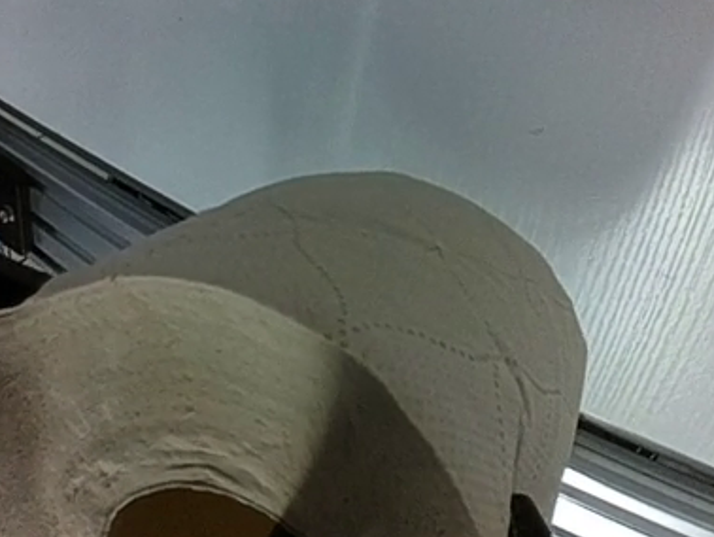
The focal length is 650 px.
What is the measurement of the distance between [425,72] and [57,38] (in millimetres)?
264

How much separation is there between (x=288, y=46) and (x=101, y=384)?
0.712 feet

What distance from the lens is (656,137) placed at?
0.680ft

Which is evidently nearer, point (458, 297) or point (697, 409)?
point (458, 297)

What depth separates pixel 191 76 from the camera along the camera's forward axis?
1.042 feet

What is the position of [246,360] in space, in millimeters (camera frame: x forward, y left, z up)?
(85, 15, -12)

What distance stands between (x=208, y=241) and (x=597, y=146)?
0.170m

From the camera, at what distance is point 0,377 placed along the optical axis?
98 millimetres

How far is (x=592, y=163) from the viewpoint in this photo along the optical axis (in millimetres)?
225

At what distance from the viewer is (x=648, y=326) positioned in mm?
238

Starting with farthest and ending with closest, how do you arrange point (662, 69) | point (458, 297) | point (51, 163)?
point (51, 163) → point (662, 69) → point (458, 297)

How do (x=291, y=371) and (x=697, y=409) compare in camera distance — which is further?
(x=697, y=409)

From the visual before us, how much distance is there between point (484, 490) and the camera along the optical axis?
0.268ft

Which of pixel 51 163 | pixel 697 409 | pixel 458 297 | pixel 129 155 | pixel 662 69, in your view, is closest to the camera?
pixel 458 297

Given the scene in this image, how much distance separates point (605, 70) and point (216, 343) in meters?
0.180

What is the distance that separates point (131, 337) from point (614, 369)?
0.217 m

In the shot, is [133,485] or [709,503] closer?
[133,485]

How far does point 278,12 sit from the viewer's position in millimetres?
272

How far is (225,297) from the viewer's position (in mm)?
83

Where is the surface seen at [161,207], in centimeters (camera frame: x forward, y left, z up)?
(37.1, 11.6, 3.5)

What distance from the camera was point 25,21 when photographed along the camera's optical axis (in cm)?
38.6

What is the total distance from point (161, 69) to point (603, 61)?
23.0cm

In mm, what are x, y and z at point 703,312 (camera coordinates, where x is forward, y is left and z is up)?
(223, -131, -19)
